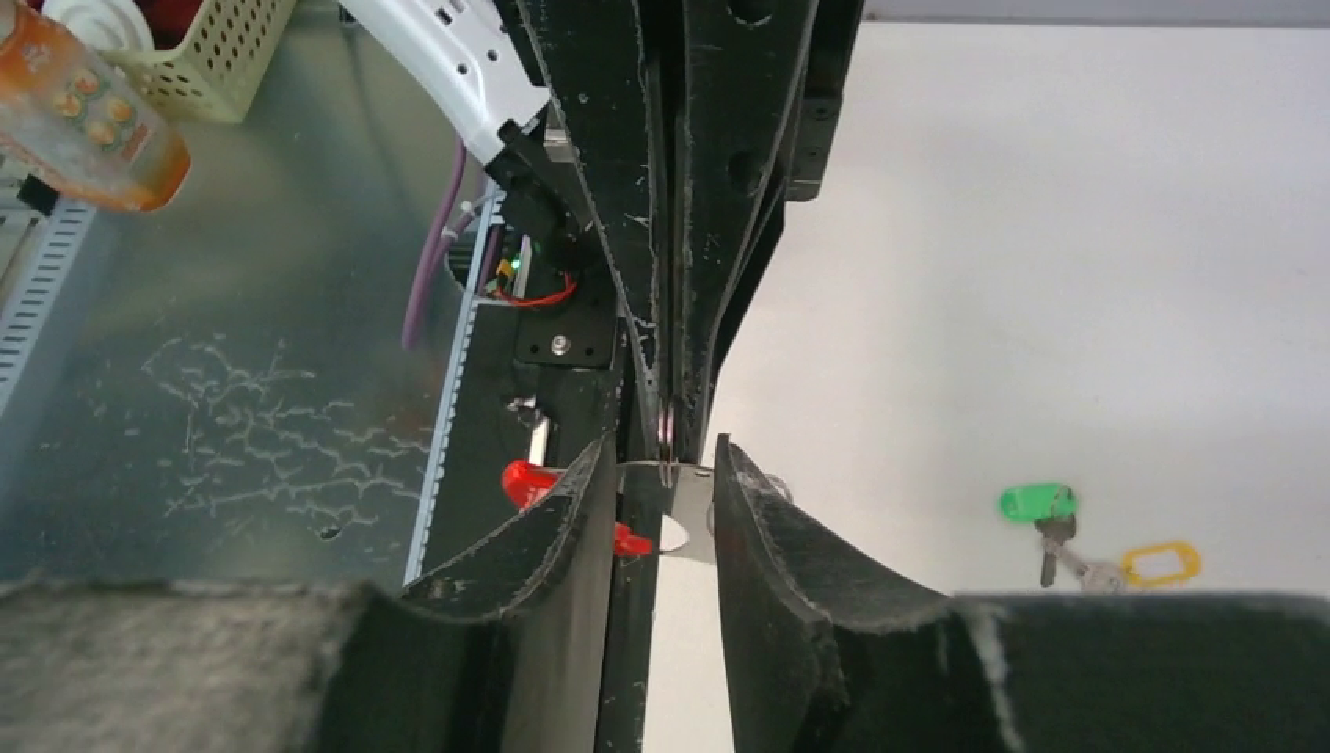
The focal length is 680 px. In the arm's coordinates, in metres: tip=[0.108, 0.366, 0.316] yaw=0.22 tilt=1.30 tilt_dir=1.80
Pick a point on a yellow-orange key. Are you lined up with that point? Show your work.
Yellow-orange key: at (1147, 571)
Where the gripper would land if it went straight down: (667, 475)
Error right in the image: about 0.283 m
Error up in the image: about 0.009 m (measured in the arm's xy plane; from this camera angle, the point appears below the landing spot)
Image right, in the arm's axes = (cos(yaw), sin(yaw)) = (cos(0.22), sin(0.22)) = (0.976, 0.218)
Image up, in the arm's axes = (-sin(yaw), cos(yaw)) = (-0.218, 0.976)
Move = error right * image right + error up * image up = 0.283 * (0.976, 0.218) + 0.009 * (-0.218, 0.976) = (0.274, 0.070) m
Goal = tip + move = (0.108, 0.366) + (0.274, 0.070) = (0.382, 0.436) m
Length of the move = sqrt(0.274^2 + 0.070^2) = 0.283 m
Lined up (within 0.02 m)? 0.283 >= 0.02, so no
